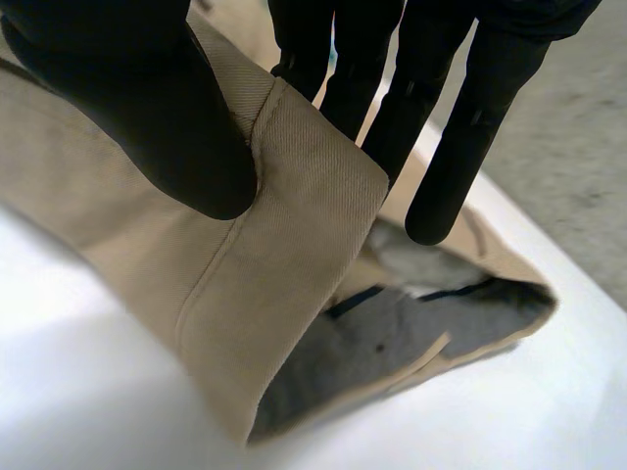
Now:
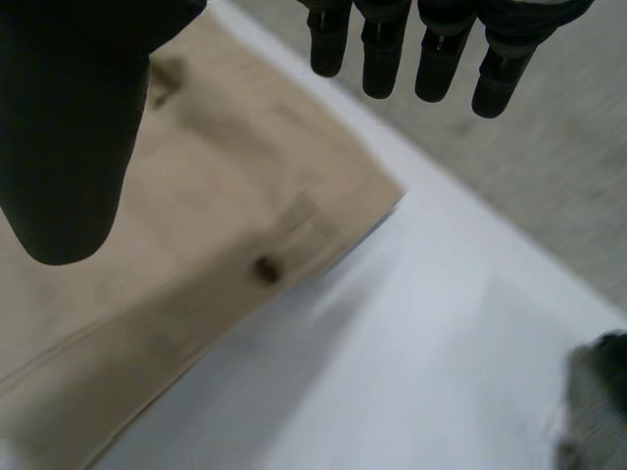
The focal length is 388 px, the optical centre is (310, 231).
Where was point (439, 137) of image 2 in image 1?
[556, 206]
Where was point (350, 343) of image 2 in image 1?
[421, 390]
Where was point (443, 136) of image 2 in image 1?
[561, 206]
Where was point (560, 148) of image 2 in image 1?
out of view
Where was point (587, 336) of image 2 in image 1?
out of view
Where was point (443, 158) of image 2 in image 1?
[557, 230]
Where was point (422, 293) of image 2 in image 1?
[521, 363]
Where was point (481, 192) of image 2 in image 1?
[602, 278]
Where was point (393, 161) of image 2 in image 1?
[498, 218]
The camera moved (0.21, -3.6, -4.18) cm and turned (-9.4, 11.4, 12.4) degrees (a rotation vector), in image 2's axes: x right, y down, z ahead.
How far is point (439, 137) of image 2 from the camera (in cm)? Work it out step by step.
In image 1: (556, 206)
Lens distortion: small
Corrected for the turn = (556, 206) rotated by (9.4, -11.4, -12.4) degrees = (449, 105)
Disparity in y = 105 - 137 = -32 px
Pixels from centre = 105 - 231 = -126 px
Depth = (focal length * move down - pixels from centre * move ahead) / disparity = (388 * (-3.6) - (-126) * (-4.18)) / (-32) = (-1396.8 - 526.68) / (-32) = -1923.48 / (-32) = 60.1 cm
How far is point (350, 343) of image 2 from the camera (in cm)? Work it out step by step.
In image 1: (421, 390)
Lens distortion: small
Corrected for the turn = (421, 390) rotated by (9.4, -11.4, -12.4) degrees = (360, 298)
Disparity in y = 298 - 343 = -45 px
Pixels from centre = 298 - 231 = 67 px
Depth = (focal length * move down - pixels from centre * move ahead) / disparity = (388 * (-3.6) - 67 * (-4.18)) / (-45) = (-1396.8 - (-280.06)) / (-45) = -1116.74 / (-45) = 24.8 cm
